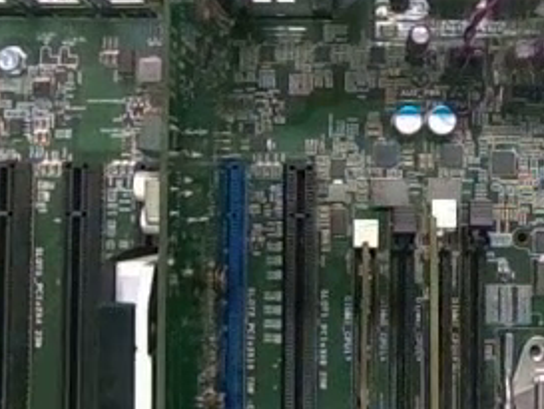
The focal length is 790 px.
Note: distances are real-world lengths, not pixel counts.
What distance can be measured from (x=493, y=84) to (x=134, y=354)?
0.125 metres

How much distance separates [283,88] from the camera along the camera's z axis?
22.9 centimetres

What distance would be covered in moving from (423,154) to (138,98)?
84mm

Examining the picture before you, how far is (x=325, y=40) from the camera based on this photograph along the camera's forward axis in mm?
228

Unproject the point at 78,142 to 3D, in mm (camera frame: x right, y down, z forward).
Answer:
(-54, -18, 236)

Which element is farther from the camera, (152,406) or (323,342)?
(323,342)

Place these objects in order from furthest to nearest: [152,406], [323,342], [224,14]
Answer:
[323,342] → [224,14] → [152,406]

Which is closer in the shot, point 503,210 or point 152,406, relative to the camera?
point 152,406

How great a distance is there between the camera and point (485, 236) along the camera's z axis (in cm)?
21.3

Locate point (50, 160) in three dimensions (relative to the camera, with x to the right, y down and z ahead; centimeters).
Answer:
(-6.2, -1.3, 23.7)

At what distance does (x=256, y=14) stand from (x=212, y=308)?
85 mm

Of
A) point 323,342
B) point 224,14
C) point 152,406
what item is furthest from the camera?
point 323,342

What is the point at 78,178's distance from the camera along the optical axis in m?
0.229

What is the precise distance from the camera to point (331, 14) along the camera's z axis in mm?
226

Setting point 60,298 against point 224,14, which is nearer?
point 224,14

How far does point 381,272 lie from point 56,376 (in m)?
0.096

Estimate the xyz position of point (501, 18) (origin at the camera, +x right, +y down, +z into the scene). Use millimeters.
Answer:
(66, -53, 219)

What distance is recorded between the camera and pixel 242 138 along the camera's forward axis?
230mm

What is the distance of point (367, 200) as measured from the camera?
0.225m

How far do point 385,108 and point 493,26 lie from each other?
0.039 meters

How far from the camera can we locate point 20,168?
0.757ft

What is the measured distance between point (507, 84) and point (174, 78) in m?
0.104

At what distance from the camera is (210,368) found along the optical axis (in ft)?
0.646
